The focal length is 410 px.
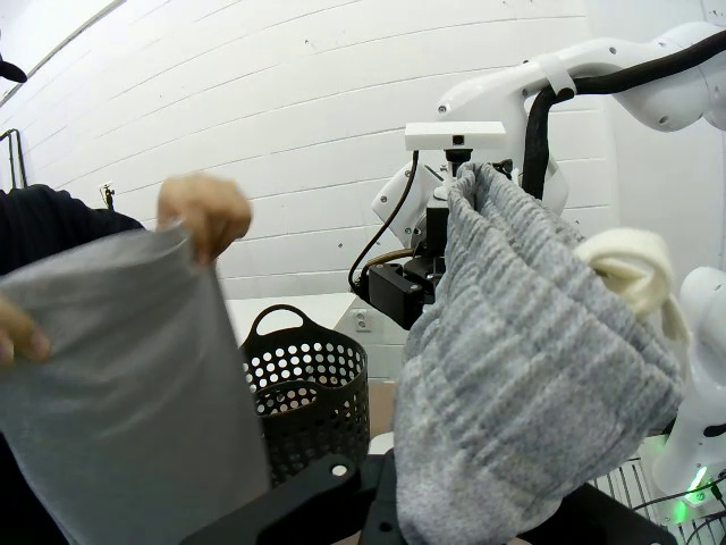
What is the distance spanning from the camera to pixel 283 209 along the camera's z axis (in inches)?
71.75

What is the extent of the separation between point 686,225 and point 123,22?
2951mm

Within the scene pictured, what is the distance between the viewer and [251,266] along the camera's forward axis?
195.8cm

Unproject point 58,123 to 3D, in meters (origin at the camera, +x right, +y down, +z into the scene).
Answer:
(-1.975, -0.999, 2.010)

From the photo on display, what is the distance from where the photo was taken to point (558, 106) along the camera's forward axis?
1.390m

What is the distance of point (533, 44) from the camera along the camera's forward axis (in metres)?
1.354

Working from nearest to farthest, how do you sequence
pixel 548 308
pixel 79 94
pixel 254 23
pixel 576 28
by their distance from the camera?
pixel 548 308 → pixel 576 28 → pixel 254 23 → pixel 79 94

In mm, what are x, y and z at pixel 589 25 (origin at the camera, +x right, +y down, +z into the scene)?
(900, -995, 1229)

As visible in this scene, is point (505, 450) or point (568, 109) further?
point (568, 109)

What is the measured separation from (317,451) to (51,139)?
9.161ft

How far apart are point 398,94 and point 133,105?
1.429 metres

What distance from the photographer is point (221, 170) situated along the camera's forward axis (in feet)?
6.051

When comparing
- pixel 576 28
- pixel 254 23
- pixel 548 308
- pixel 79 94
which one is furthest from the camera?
pixel 79 94

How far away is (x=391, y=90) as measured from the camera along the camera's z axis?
5.133 feet

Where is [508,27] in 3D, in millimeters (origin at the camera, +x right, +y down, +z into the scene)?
(587, -996, 1359)

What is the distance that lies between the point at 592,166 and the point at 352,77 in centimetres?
105.1

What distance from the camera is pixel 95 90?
186.7 centimetres

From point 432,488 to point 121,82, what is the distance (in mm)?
2463

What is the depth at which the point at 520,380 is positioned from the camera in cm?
6.6

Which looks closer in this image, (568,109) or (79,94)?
(568,109)

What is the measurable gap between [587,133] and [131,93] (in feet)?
7.323

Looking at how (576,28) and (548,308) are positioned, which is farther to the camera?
(576,28)

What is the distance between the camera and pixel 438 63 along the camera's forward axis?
4.884ft
